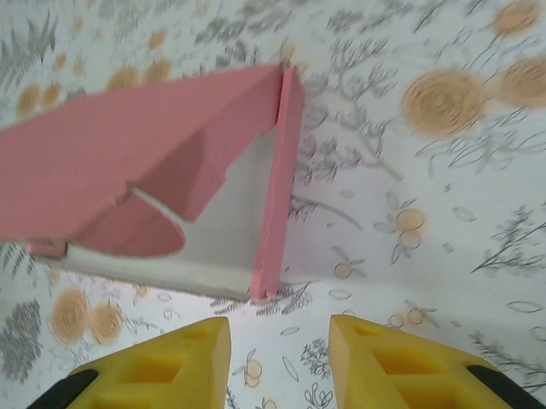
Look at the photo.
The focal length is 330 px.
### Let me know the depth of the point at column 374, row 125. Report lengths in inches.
7.4 inches.

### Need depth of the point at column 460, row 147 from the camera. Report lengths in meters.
0.166 meters.

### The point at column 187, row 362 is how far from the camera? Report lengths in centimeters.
6.7 centimeters.

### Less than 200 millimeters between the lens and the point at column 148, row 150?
Yes.

